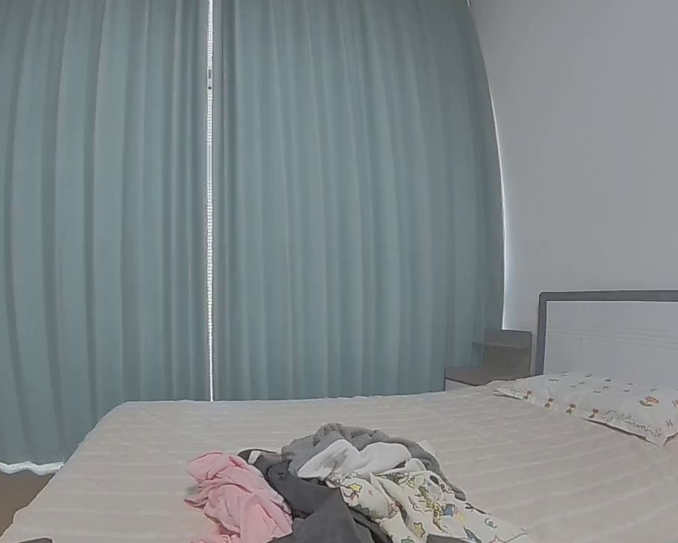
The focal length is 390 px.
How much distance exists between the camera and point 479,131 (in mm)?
2321

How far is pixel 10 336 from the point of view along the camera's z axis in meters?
1.34

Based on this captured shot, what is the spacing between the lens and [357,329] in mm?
1932

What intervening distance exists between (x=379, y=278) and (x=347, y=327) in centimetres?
29.7

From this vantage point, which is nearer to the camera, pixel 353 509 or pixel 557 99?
pixel 353 509

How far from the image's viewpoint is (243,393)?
5.570 feet

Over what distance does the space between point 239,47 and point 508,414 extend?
2.01 metres

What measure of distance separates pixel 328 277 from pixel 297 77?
102.7 cm

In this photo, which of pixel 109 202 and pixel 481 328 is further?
pixel 481 328

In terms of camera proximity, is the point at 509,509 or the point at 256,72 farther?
the point at 256,72

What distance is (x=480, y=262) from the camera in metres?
2.26

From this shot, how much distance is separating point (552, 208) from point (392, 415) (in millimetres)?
1386

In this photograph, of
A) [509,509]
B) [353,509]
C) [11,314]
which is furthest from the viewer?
[11,314]

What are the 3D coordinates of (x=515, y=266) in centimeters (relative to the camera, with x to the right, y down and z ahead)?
(98.8, -5.1, 219.9)

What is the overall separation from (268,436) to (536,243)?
1.74m

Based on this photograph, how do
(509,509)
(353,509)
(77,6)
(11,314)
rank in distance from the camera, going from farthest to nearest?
1. (77,6)
2. (11,314)
3. (509,509)
4. (353,509)

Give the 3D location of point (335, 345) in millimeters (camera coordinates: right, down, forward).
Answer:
(-13, 350, 1882)

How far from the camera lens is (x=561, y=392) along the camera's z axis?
4.481 ft

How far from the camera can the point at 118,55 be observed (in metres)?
1.65

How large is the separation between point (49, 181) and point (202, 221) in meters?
0.75

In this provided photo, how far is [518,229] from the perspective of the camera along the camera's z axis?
2189mm

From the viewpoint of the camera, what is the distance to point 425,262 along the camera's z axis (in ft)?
6.94

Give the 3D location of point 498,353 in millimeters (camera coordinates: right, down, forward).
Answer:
(891, 419, 2131)
